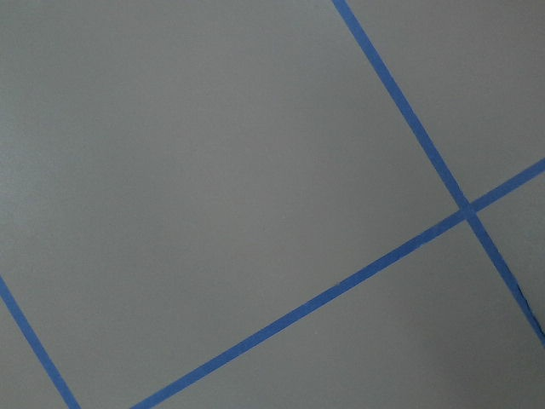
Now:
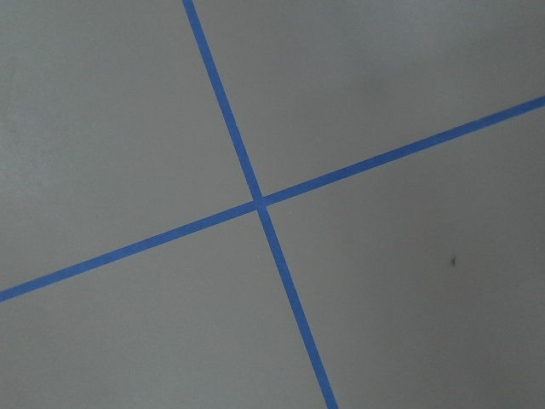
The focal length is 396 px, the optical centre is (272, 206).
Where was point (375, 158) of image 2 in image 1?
[205, 364]
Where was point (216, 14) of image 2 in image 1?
[5, 238]
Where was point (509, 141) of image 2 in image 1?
[345, 318]
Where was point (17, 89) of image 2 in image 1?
out of view
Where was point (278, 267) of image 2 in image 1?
out of view
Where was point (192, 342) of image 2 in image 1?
out of view
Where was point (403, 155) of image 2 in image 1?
[234, 355]
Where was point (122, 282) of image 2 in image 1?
out of view
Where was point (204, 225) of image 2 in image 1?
out of view
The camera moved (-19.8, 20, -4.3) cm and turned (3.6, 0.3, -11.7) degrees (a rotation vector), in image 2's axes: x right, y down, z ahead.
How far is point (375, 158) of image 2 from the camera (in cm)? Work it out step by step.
In image 1: (205, 364)
Lens distortion: small
Without the rotation = (205, 364) rotated by (-3.6, -0.3, 11.7) degrees = (167, 376)
Shift in y = 376 - 158 = 218 px
Pixels from centre = 376 - 206 = 170 px
Depth = (focal length * move down - pixels from centre * move ahead) / shift = (396 * 20 - 170 * (-4.3)) / 218 = (7920 - (-731)) / 218 = 8651 / 218 = 39.7 cm
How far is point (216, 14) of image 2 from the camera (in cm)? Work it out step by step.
In image 1: (5, 238)
Lens distortion: small
Without the rotation = (5, 238) rotated by (-3.6, -0.3, 11.7) degrees = (-2, 208)
Shift in x = -2 - 216 = -218 px
Pixels from centre = -2 - 272 = -274 px
Depth = (focal length * move right - pixels from centre * move ahead) / shift = (396 * (-19.8) - (-274) * (-4.3)) / (-218) = (-7840.8 - 1178.2) / (-218) = -9019 / (-218) = 41.4 cm
